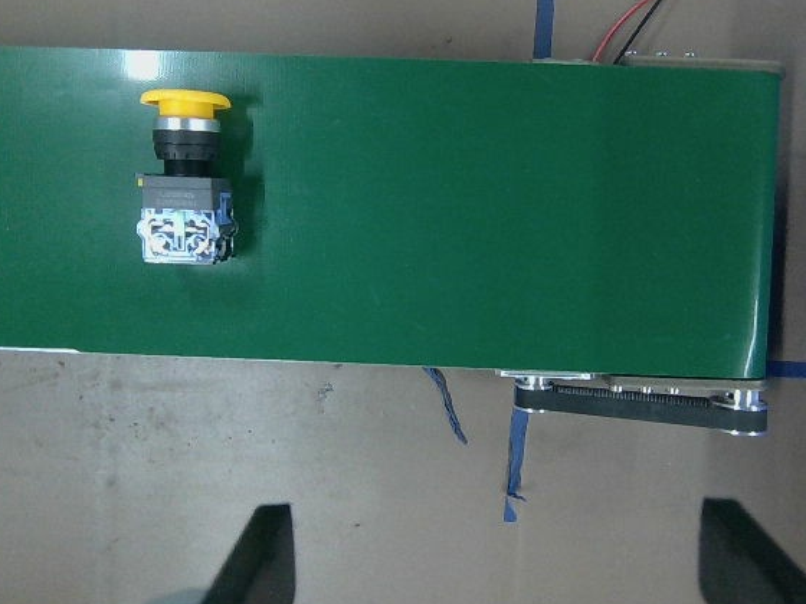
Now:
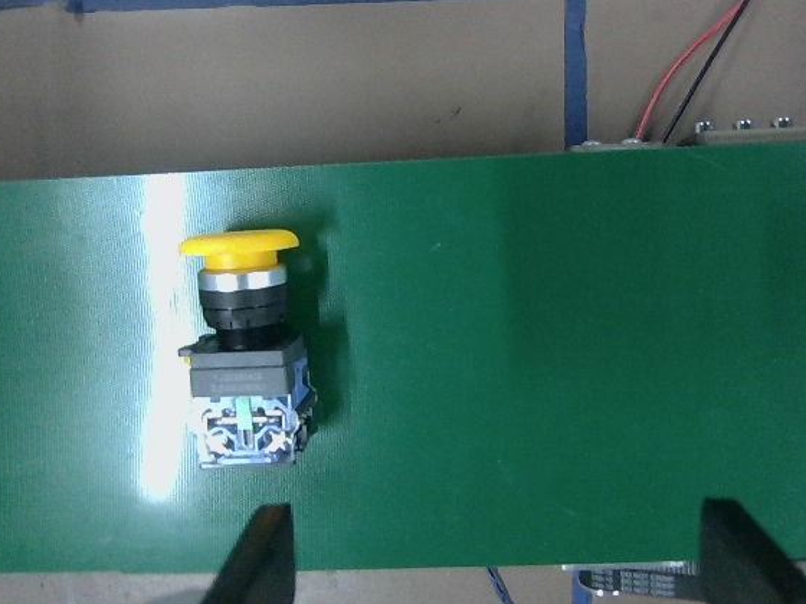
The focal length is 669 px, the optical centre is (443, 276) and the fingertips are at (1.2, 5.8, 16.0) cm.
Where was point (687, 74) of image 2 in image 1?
[630, 26]
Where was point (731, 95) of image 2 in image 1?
[663, 45]
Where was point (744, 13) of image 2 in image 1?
out of view
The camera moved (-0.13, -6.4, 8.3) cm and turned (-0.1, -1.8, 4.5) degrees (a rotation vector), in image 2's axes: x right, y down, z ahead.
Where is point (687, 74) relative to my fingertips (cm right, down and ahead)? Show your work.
Match in image 1: (630, 26)
Lens distortion: small
Without the rotation = (630, 26) rotated by (0.1, 1.8, -4.5) degrees = (632, 8)
Shift in y = 8 - 74 = -66 px
Pixels from centre = 8 - 276 = -268 px
Depth = (focal length * move down - pixels from centre * move ahead) / shift = (669 * (-6.4) - (-268) * 8.3) / (-66) = (-4281.6 - (-2224.4)) / (-66) = -2057.2 / (-66) = 31.2 cm
Right of the camera = (x - centre x) * depth / focal length = (687 - 443) * 31.2 / 669 = 11.4 cm
Down from the camera = (y - centre y) * depth / focal length = (74 - 276) * 31.2 / 669 = -9.4 cm
From the fingertips = (right, down, depth) - fingertips = (11.4, -9.4, 31.2) - (1.2, 5.8, 16.0) = (10.2, -15.2, 15.2) cm
Between the fingers? no
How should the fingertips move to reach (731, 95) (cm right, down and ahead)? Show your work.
Match in image 1: (663, 45)
Lens distortion: small
Without the rotation = (663, 45) rotated by (0.1, 1.8, -4.5) degrees = (668, 24)
Shift in y = 24 - 95 = -71 px
Pixels from centre = 24 - 276 = -252 px
Depth = (focal length * move down - pixels from centre * move ahead) / shift = (669 * (-6.4) - (-252) * 8.3) / (-71) = (-4281.6 - (-2091.6)) / (-71) = -2190 / (-71) = 30.8 cm
Right of the camera = (x - centre x) * depth / focal length = (731 - 443) * 30.8 / 669 = 13.3 cm
Down from the camera = (y - centre y) * depth / focal length = (95 - 276) * 30.8 / 669 = -8.3 cm
From the fingertips = (right, down, depth) - fingertips = (13.3, -8.3, 30.8) - (1.2, 5.8, 16.0) = (12.1, -14.1, 14.8) cm
Between the fingers? no
